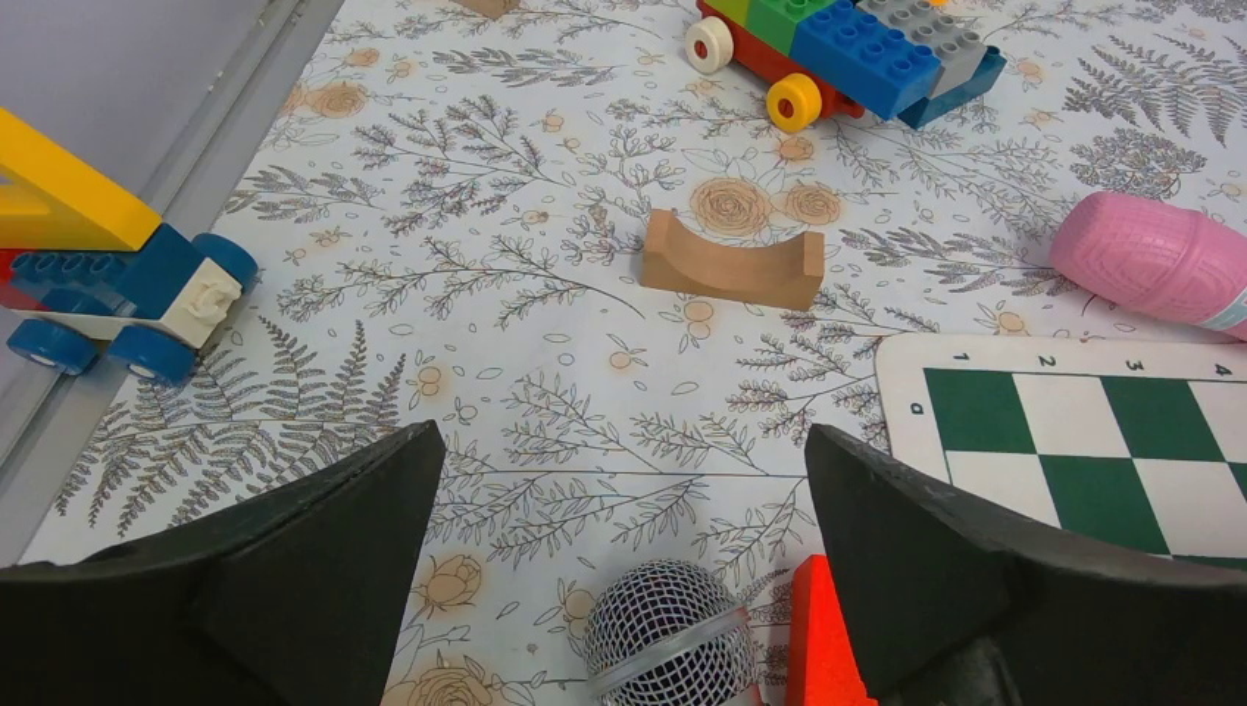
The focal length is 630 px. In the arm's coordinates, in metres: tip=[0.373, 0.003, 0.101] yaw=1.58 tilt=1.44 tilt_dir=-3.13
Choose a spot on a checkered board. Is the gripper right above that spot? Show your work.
Checkered board: pixel (1090, 443)
Going straight down, the gripper lands at: (614, 547)
Error right in the picture ≈ 0.187 m
Error up in the picture ≈ 0.041 m
Picture right, in the arm's axes = (cos(yaw), sin(yaw)) = (cos(1.58), sin(1.58)) = (-0.009, 1.000)
Picture up, in the arm's axes = (-sin(yaw), cos(yaw)) = (-1.000, -0.009)
Move = error right · picture right + error up · picture up = 0.187 · (-0.009, 1.000) + 0.041 · (-1.000, -0.009) = (-0.043, 0.187) m
Goal = tip + move = (0.373, 0.003) + (-0.043, 0.187) = (0.330, 0.190) m
Length of the move = √((-0.043)² + 0.187²) = 0.192 m
Lined up (within 0.02 m)? 0.192 ≥ 0.02, so no
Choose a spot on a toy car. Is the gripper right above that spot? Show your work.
Toy car: pixel (844, 50)
Going straight down, the gripper lands at: (614, 547)
Error right in the picture ≈ 0.106 m
Error up in the picture ≈ 0.220 m
Picture right, in the arm's axes = (cos(yaw), sin(yaw)) = (cos(1.58), sin(1.58)) = (-0.009, 1.000)
Picture up, in the arm's axes = (-sin(yaw), cos(yaw)) = (-1.000, -0.009)
Move = error right · picture right + error up · picture up = 0.106 · (-0.009, 1.000) + 0.220 · (-1.000, -0.009) = (-0.221, 0.104) m
Goal = tip + move = (0.373, 0.003) + (-0.221, 0.104) = (0.152, 0.107) m
Length of the move = √((-0.221)² + 0.104²) = 0.244 m
Lined up (within 0.02 m)? 0.244 ≥ 0.02, so no
